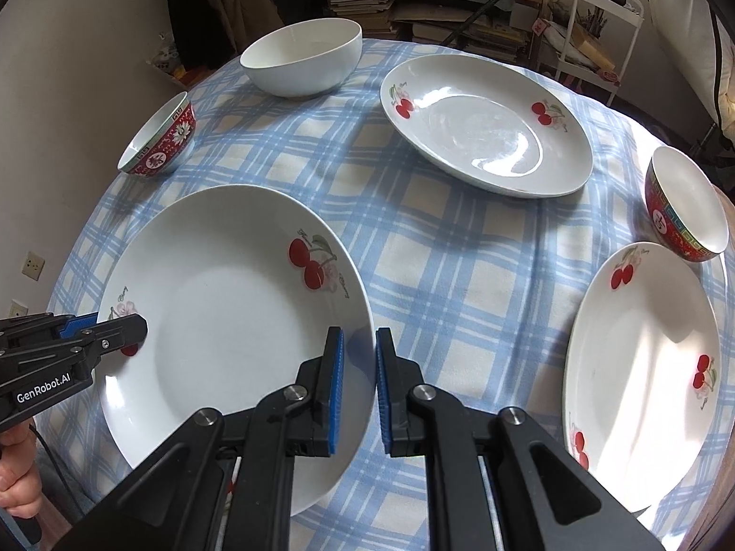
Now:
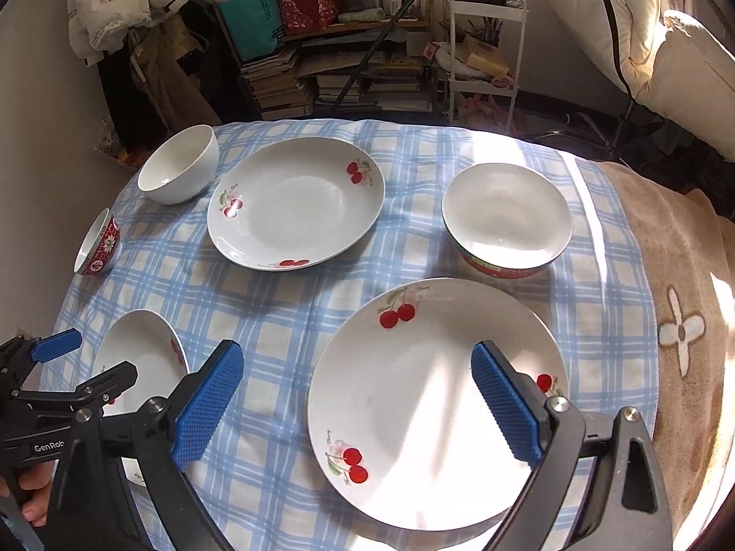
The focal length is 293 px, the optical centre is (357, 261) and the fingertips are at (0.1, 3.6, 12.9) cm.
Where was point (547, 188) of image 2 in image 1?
[706, 188]
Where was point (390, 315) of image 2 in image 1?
[618, 274]
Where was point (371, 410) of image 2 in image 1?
[593, 383]
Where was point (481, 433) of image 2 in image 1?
[664, 410]
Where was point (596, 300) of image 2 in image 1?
[722, 299]
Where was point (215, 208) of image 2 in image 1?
[387, 100]
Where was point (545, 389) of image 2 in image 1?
[704, 369]
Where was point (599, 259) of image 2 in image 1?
[722, 264]
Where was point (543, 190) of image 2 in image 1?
[704, 188]
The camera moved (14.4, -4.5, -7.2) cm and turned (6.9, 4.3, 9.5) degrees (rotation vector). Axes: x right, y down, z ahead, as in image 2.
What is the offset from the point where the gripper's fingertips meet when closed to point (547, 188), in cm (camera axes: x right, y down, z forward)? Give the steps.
In image 1: (706, 188)
Lens distortion: too large to triangulate
Depth ≈ 21.6 cm
Right of the camera ≈ 17.0 cm
Down from the camera ≈ -6.5 cm
From the fingertips = (right, down, depth) - fingertips = (17.0, -6.5, 21.6) - (0.1, 3.6, 12.9) = (16.9, -10.1, 8.7) cm
Would closing now pinch that exact spot? no
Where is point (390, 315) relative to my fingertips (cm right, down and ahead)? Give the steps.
In image 1: (618, 274)
Lens distortion: too large to triangulate
Depth ≈ 22.6 cm
Right of the camera = (x - centre x) × depth / focal length = (390 - 357) × 22.6 / 293 = 2.5 cm
Down from the camera = (y - centre y) × depth / focal length = (315 - 261) × 22.6 / 293 = 4.2 cm
From the fingertips = (right, down, depth) - fingertips = (2.5, 4.2, 22.6) - (0.1, 3.6, 12.9) = (2.4, 0.6, 9.7) cm
Would closing now pinch that exact spot? no
